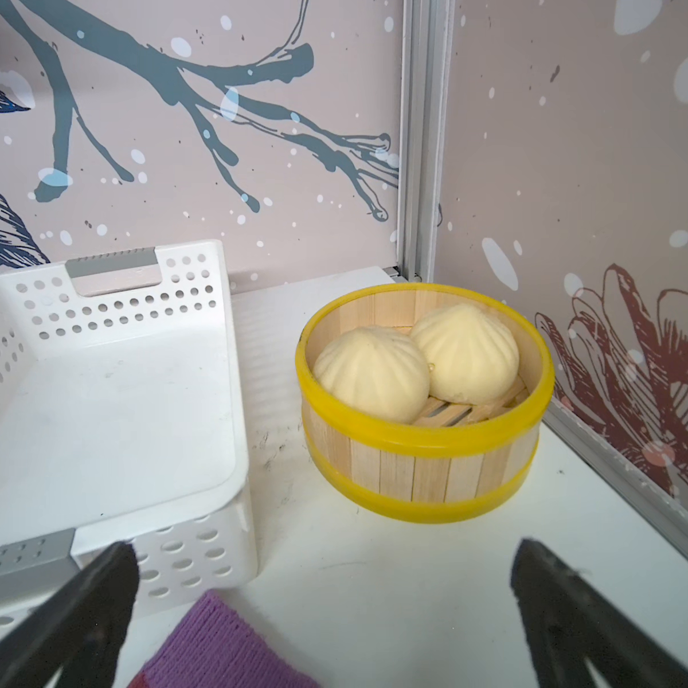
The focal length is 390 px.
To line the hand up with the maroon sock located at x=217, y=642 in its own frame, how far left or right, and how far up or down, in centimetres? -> left by 4.9 cm, then down by 10.5 cm
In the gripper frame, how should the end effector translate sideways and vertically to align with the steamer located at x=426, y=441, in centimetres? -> right by 5.0 cm, then down by 4.0 cm
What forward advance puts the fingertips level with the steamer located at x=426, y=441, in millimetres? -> 88 mm
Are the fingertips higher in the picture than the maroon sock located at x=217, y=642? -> yes
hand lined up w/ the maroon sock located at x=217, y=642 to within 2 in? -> no
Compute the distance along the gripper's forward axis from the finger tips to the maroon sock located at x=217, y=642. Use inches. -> 1.4 in
